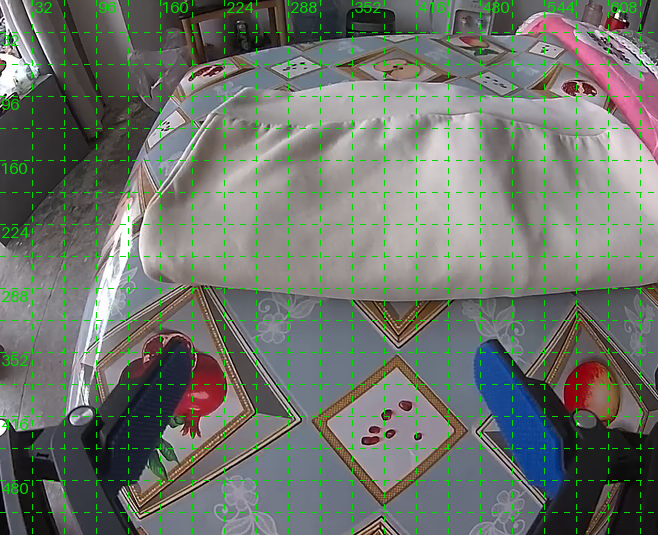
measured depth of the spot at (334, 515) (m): 0.150
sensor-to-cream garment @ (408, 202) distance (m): 0.235
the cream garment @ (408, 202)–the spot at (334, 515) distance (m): 0.204
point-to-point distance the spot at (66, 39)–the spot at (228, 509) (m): 1.654
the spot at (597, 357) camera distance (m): 0.183
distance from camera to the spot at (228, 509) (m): 0.153
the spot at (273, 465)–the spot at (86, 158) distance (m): 1.448
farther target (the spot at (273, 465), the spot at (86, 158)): spot at (86, 158)
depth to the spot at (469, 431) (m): 0.169
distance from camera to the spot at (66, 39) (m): 0.883
